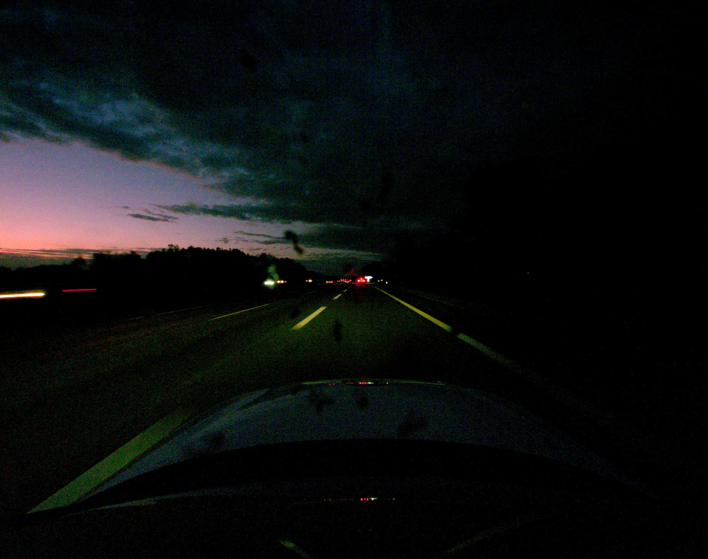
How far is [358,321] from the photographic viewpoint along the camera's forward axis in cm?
921

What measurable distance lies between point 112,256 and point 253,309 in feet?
278

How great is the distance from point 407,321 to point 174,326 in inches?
312

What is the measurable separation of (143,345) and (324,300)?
13059mm

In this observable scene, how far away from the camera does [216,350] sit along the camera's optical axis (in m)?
5.74

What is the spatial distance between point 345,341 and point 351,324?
7.84ft

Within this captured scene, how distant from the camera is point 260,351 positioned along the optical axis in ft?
18.5

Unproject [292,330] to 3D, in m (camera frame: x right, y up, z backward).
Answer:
(-1.99, -1.55, -7.88)

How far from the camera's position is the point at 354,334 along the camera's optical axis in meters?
7.13

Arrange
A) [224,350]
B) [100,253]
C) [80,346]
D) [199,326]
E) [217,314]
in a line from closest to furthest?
[224,350]
[80,346]
[199,326]
[217,314]
[100,253]

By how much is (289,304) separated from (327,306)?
298 centimetres

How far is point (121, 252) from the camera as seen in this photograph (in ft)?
217

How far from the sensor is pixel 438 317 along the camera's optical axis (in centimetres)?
1008

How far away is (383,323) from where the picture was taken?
8.86 metres

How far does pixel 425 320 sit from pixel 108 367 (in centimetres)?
811

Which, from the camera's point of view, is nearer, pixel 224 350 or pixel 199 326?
pixel 224 350

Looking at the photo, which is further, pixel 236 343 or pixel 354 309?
pixel 354 309

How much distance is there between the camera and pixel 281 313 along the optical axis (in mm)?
11908

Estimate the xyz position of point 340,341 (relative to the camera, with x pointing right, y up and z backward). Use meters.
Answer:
(-0.44, -1.51, -6.43)

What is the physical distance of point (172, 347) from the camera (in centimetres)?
612

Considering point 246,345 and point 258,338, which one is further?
point 258,338

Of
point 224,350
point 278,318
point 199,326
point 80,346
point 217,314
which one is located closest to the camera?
point 224,350

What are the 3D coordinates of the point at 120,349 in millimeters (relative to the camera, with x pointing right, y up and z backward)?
(-5338, -1581, -5919)
